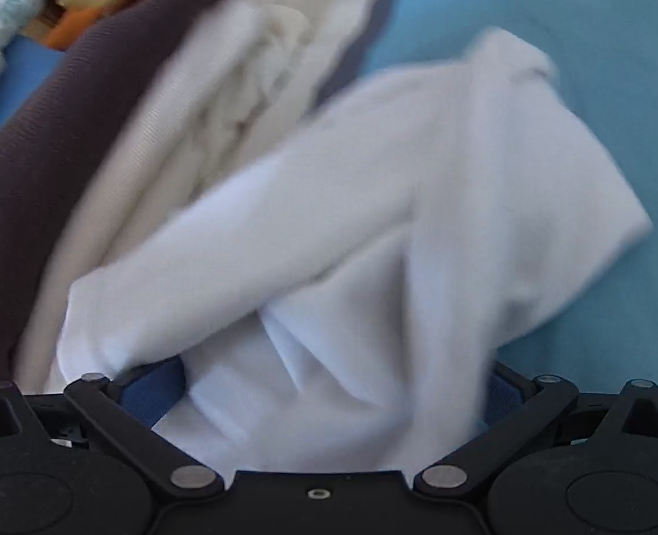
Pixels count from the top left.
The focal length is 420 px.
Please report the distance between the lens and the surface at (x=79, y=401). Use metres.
approx. 0.07 m
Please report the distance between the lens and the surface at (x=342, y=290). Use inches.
approx. 4 in
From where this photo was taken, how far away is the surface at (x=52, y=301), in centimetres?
approx. 22 cm
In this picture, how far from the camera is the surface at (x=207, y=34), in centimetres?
approx. 24 cm
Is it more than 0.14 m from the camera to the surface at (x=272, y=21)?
yes
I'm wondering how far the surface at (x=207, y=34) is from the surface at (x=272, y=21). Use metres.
approx. 0.06 m
